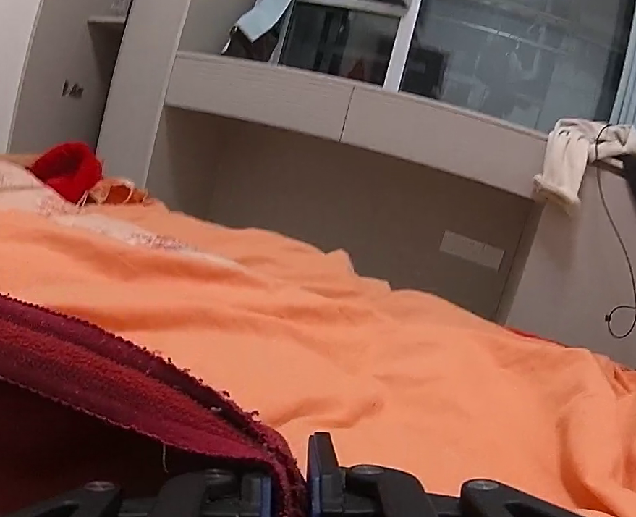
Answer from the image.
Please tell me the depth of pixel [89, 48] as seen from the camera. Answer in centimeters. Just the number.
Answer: 207.6
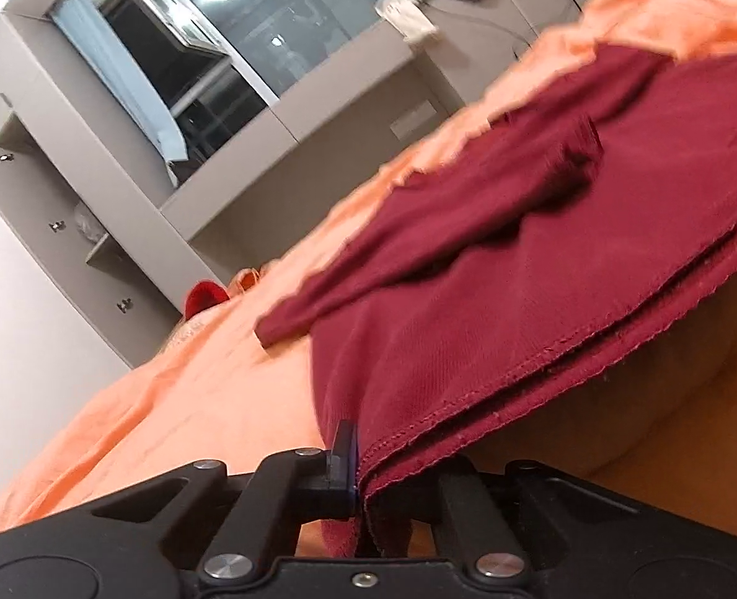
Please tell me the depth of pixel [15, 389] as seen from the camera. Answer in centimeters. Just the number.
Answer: 137.8
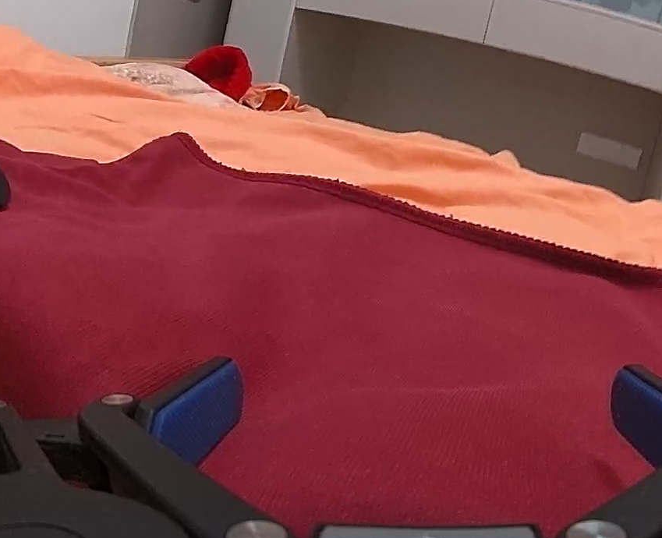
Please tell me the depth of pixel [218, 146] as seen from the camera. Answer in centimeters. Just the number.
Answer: 51.7
